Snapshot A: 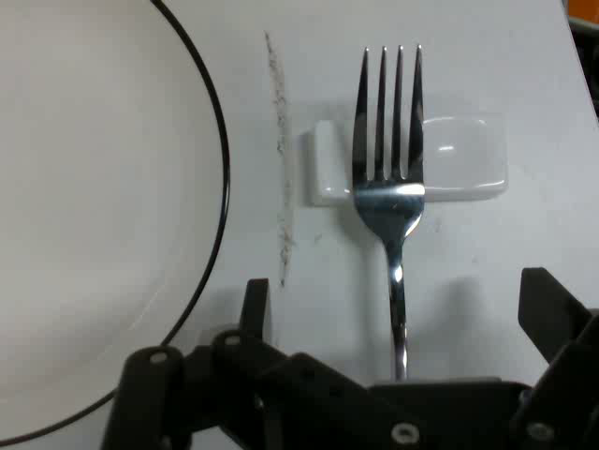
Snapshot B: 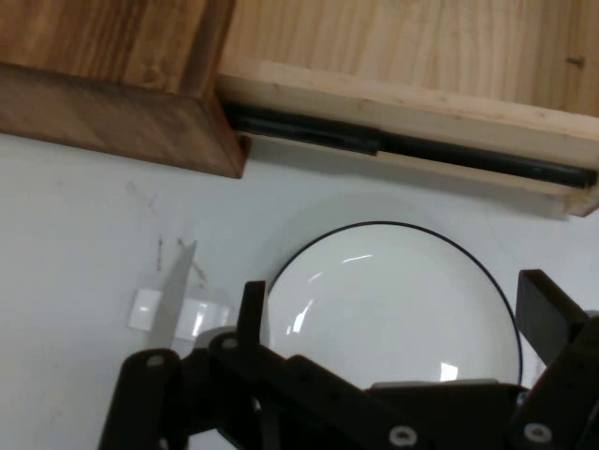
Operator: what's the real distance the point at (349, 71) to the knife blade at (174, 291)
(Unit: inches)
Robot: 8.8
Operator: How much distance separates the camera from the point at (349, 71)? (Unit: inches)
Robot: 17.9
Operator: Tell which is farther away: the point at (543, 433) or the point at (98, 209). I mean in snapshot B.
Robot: point at (98, 209)
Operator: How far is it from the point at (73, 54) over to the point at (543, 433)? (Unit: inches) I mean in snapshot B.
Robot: 13.3
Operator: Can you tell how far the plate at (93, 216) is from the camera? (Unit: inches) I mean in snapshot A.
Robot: 8.8
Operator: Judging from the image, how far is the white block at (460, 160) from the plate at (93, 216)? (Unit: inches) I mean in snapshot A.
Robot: 5.9
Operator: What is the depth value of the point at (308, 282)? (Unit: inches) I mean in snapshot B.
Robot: 16.5
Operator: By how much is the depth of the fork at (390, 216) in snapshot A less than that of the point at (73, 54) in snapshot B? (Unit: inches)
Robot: 4.9
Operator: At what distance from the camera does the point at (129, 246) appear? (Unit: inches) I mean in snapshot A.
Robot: 8.8
